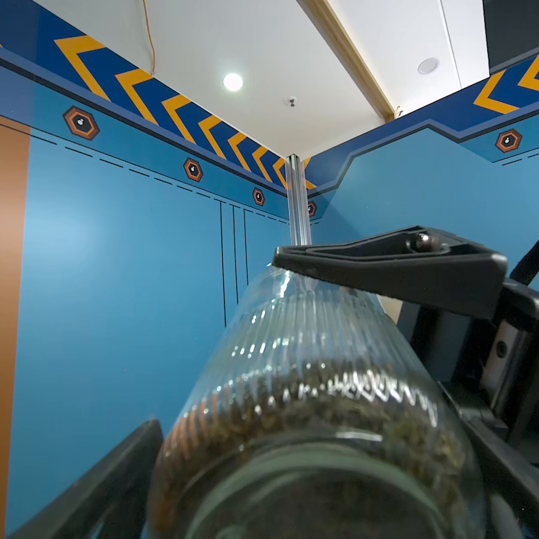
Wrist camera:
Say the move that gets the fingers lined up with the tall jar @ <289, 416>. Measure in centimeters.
0.5 left and 3.6 up
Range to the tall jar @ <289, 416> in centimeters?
6.0
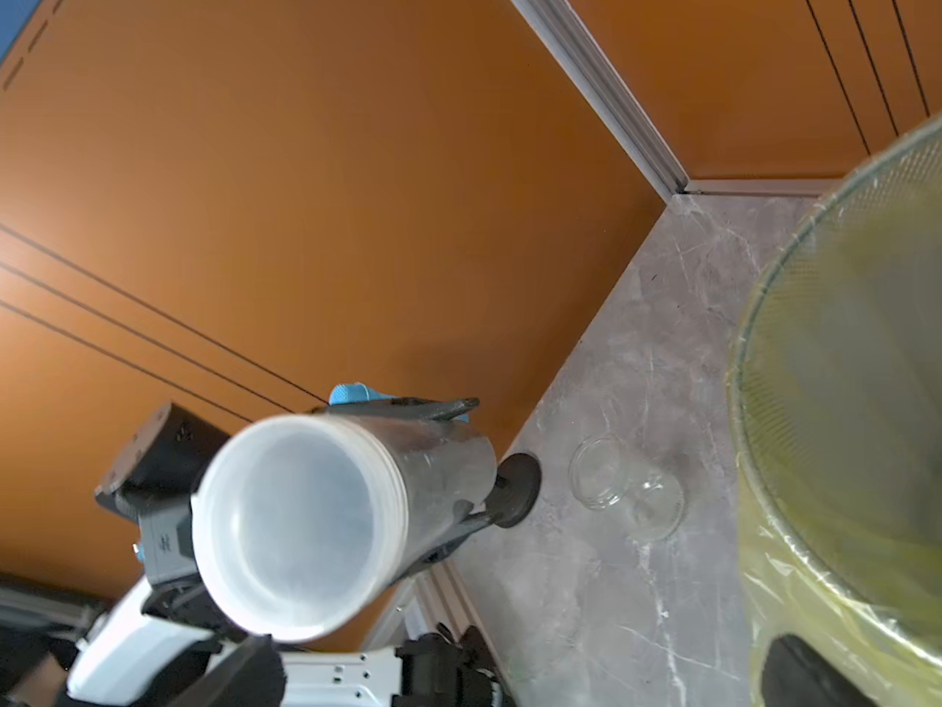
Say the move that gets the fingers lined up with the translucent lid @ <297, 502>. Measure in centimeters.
6.0 left and 0.3 up
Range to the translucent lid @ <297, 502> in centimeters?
13.0
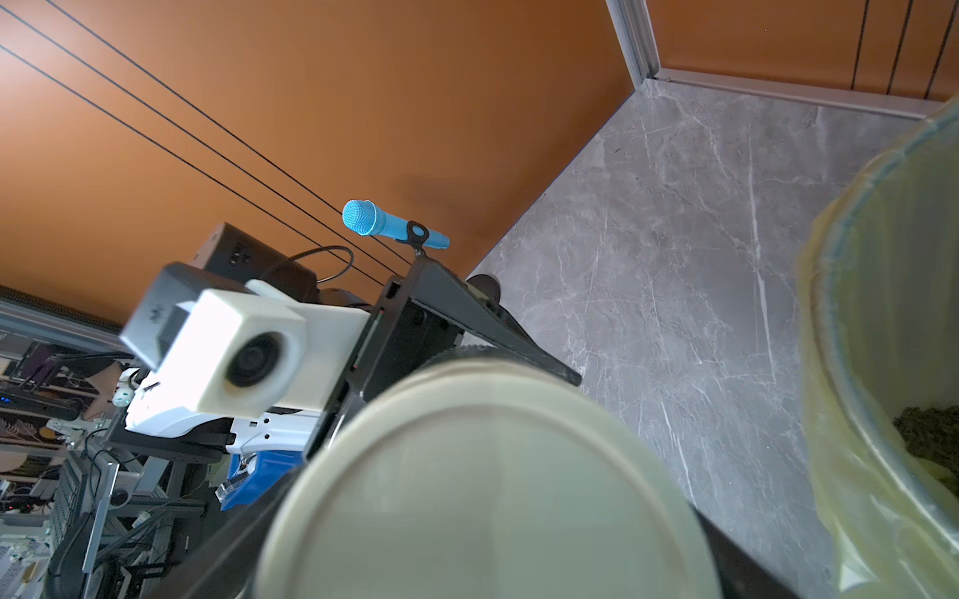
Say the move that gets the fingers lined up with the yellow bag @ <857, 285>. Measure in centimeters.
19.9 right and 1.4 up
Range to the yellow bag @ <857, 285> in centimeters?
17.3
